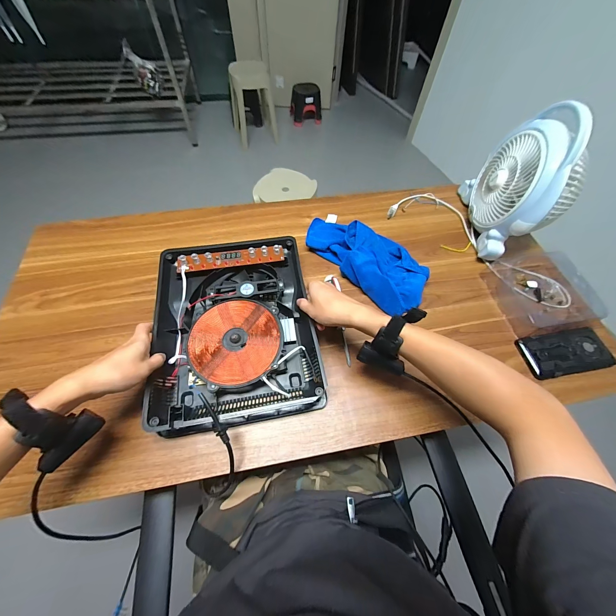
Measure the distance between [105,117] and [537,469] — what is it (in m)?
2.954

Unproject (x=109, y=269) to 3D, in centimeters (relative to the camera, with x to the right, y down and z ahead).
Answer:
(-43.0, -8.4, 58.0)

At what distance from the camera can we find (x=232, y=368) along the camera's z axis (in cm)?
43.4

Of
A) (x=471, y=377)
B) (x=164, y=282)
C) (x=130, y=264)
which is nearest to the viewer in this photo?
(x=471, y=377)

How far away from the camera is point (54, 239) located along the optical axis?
589mm

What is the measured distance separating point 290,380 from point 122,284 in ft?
1.376

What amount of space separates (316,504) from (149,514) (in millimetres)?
280

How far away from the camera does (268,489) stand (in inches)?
20.05

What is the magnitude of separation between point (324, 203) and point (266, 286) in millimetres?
310

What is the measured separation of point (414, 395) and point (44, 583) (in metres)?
0.678

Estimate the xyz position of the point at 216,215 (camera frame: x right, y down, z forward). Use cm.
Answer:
(-23.4, -23.6, 68.4)

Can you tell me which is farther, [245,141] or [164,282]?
[245,141]

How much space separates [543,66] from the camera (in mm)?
1254

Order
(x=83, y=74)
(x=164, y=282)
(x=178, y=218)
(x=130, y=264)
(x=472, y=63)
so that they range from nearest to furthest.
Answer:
(x=164, y=282) < (x=130, y=264) < (x=178, y=218) < (x=472, y=63) < (x=83, y=74)

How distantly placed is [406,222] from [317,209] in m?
0.228

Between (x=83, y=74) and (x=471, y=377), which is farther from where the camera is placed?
(x=83, y=74)

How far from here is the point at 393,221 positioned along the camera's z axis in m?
0.682

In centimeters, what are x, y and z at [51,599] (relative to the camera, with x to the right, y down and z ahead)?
(-41.5, 47.2, 43.4)

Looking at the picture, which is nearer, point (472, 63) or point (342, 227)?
point (342, 227)

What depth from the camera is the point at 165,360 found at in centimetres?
43.2

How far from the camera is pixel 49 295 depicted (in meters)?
0.545

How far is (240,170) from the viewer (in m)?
2.314

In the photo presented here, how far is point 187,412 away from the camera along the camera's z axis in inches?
16.64
